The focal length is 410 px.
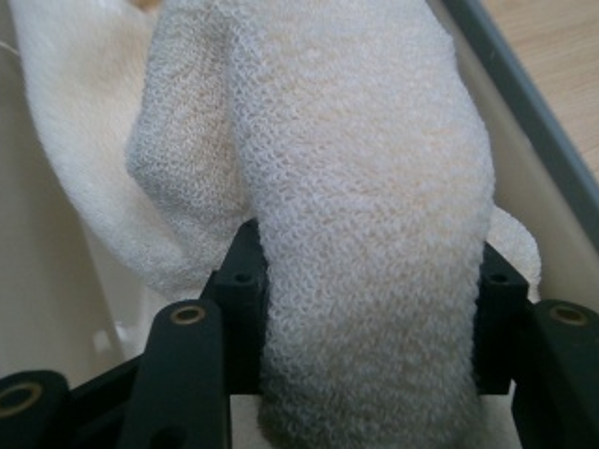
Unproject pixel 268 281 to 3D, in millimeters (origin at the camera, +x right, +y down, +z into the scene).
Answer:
(-6, 12, 83)

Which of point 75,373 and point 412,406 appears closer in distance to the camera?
point 412,406

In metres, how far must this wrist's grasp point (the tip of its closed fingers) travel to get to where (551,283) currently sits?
0.088

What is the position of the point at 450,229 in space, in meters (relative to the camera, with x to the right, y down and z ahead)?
(0.029, 0.001, 0.078)

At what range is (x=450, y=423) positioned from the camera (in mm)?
76

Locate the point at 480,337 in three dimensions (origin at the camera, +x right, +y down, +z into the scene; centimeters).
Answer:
(3.5, 2.2, 7.8)

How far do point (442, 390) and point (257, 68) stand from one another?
0.074m

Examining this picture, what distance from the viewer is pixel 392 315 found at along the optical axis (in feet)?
0.244

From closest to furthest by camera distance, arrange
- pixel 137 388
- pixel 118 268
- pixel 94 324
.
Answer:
pixel 137 388
pixel 94 324
pixel 118 268

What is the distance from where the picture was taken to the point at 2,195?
0.516ft

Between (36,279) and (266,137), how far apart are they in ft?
0.402

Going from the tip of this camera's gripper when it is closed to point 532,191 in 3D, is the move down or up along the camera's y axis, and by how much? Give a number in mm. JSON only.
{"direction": "up", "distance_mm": 19}

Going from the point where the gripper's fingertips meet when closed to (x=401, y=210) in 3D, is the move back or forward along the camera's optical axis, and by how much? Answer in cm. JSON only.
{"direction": "back", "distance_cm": 3.6}

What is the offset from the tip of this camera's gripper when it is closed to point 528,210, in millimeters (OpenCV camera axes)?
(71, -13, 32)

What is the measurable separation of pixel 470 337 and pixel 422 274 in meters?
0.016

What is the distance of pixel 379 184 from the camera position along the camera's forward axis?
0.079 m

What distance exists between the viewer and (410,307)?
75 millimetres

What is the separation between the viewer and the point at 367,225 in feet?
0.254

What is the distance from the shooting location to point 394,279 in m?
0.075

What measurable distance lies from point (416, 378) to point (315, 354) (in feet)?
0.063

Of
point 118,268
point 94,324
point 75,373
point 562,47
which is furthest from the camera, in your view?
point 562,47

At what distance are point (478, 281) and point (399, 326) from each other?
1.9 centimetres

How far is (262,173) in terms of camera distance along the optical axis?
8.5cm

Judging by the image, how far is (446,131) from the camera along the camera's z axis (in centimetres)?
8.3

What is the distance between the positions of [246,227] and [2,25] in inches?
6.78

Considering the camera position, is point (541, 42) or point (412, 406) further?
point (541, 42)

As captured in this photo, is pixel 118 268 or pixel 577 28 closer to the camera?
pixel 118 268
